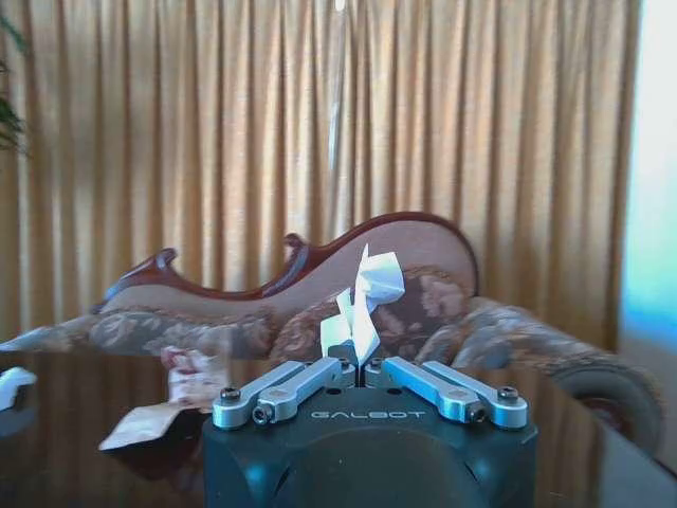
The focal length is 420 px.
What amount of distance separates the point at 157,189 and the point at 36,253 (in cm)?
78.9

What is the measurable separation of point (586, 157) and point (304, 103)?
1599mm

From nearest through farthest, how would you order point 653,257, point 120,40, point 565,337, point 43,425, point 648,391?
point 43,425
point 648,391
point 565,337
point 653,257
point 120,40

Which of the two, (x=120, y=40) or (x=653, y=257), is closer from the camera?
(x=653, y=257)

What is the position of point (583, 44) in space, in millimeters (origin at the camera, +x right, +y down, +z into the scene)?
(1367, -1164, 2262)

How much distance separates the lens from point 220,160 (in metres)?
2.31

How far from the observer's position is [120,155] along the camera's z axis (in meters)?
2.32

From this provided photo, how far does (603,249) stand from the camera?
2297 mm

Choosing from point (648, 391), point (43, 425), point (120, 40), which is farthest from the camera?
point (120, 40)

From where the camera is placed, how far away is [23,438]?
39.5cm

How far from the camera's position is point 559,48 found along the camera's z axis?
226.0 cm

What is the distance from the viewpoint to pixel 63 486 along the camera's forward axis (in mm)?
328

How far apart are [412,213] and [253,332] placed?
83.7 cm

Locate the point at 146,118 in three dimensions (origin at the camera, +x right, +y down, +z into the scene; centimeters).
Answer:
(-105.2, -77.4, 230.1)

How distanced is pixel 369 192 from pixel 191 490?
2109 millimetres

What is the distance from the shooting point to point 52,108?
2295mm

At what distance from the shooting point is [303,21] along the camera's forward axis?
2238mm

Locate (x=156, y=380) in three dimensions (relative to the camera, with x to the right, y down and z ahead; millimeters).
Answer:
(-237, 165, 546)

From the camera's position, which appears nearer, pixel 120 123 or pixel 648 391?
pixel 648 391

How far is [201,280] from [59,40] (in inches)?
60.51

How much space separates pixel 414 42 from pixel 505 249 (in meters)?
1.25

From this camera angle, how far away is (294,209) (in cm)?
230.2

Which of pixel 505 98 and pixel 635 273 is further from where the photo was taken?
pixel 505 98
